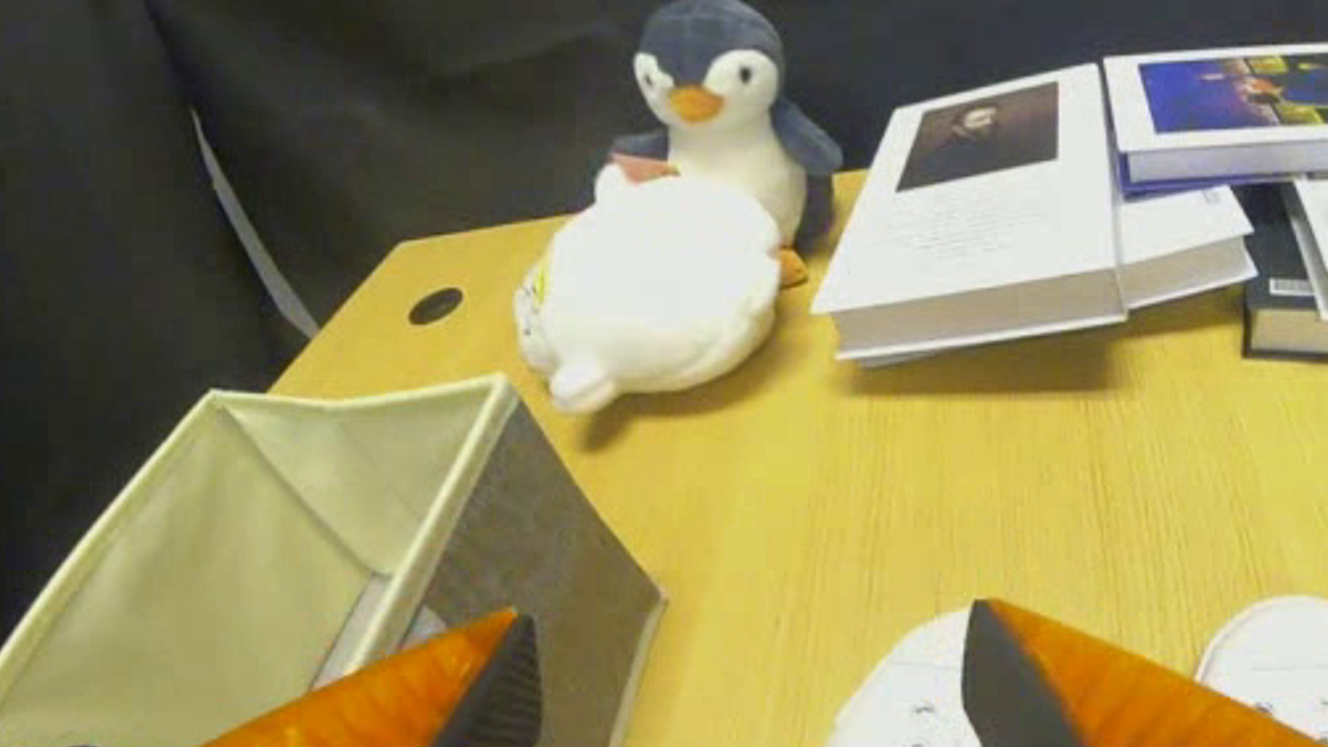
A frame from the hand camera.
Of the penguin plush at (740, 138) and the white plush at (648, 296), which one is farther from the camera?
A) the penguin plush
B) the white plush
A
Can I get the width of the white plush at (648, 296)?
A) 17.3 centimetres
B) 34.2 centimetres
A
